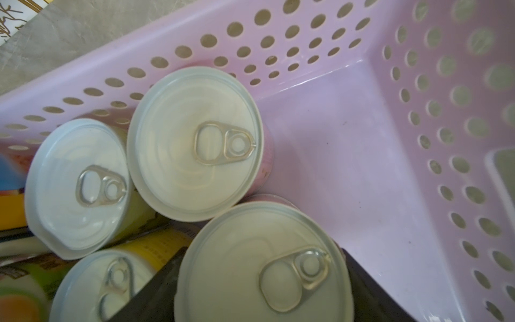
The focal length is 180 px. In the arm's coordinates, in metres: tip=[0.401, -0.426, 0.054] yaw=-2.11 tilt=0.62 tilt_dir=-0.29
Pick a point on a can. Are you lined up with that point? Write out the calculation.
Can: pixel (201, 144)
Where the gripper would land if lowered vertically: (258, 257)
Gap right in the image ≈ -0.029 m
Gap up in the image ≈ 0.056 m
Image right, in the arm's axes = (cos(yaw), sin(yaw)) = (cos(-2.11), sin(-2.11)) = (-0.513, -0.858)
Image up, in the arm's axes = (-sin(yaw), cos(yaw)) = (0.858, -0.513)
Move = gap right · image right + gap up · image up = -0.029 · (-0.513, -0.858) + 0.056 · (0.858, -0.513) = (0.063, -0.004) m
Goal = tip + move = (0.401, -0.426) + (0.063, -0.004) = (0.464, -0.430) m
Length of the move = √(0.063² + (-0.004)²) = 0.063 m
Lined up (within 0.02 m)? 0.063 ≥ 0.02, so no
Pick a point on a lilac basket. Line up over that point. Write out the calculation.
Lilac basket: pixel (379, 83)
Where the gripper would land if lowered vertically: (258, 257)
Gap right in the image ≈ 0.086 m
Gap up in the image ≈ 0.106 m
Image right, in the arm's axes = (cos(yaw), sin(yaw)) = (cos(-2.11), sin(-2.11)) = (-0.513, -0.858)
Image up, in the arm's axes = (-sin(yaw), cos(yaw)) = (0.858, -0.513)
Move = gap right · image right + gap up · image up = 0.086 · (-0.513, -0.858) + 0.106 · (0.858, -0.513) = (0.047, -0.128) m
Goal = tip + move = (0.401, -0.426) + (0.047, -0.128) = (0.448, -0.554) m
Length of the move = √(0.047² + (-0.128)²) = 0.136 m
Lined up before the move (within 0.02 m)? 0.136 ≥ 0.02, so no
